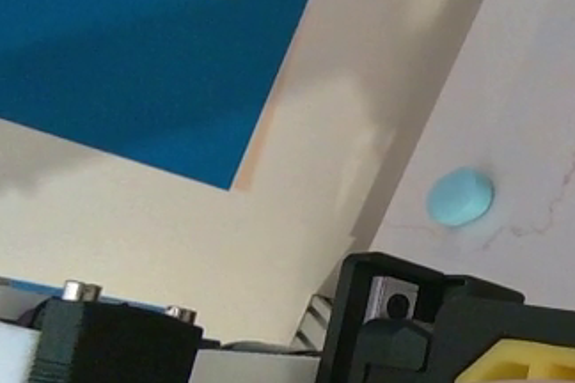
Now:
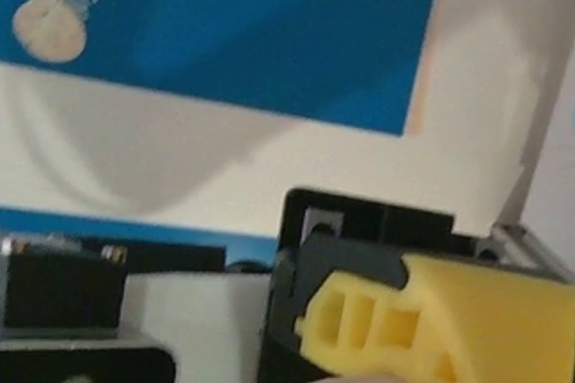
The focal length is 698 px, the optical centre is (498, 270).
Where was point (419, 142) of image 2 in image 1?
[247, 199]
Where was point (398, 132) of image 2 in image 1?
[224, 185]
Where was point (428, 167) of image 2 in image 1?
[253, 227]
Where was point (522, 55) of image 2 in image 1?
[369, 125]
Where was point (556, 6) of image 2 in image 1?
[409, 83]
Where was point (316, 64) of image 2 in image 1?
[141, 96]
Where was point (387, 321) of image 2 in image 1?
moved
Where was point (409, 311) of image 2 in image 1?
moved
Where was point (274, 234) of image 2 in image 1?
[52, 284]
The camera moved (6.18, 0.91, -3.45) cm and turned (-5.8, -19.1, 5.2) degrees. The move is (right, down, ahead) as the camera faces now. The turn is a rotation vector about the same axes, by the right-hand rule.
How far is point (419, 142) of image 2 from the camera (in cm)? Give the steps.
Same point in image 1: (247, 199)
Lens distortion: small
Corrected for the turn = (247, 199) rotated by (5.8, 19.1, -5.2) degrees = (480, 144)
Shift in x = 480 - 419 = 61 px
Pixels from centre = 480 - 498 = -18 px
Depth = (focal length * move right - pixels from centre * move ahead) / shift = (698 * 6.18 - (-18) * (-3.45)) / 61 = (4313.64 - 62.1) / 61 = 4251.54 / 61 = 69.7 cm
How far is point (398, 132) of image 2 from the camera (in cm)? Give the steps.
Same point in image 1: (224, 185)
Lens distortion: small
Corrected for the turn = (224, 185) rotated by (5.8, 19.1, -5.2) degrees = (458, 134)
Shift in x = 458 - 398 = 60 px
Pixels from centre = 458 - 498 = -40 px
Depth = (focal length * move right - pixels from centre * move ahead) / shift = (698 * 6.18 - (-40) * (-3.45)) / 60 = (4313.64 - 138) / 60 = 4175.64 / 60 = 69.6 cm
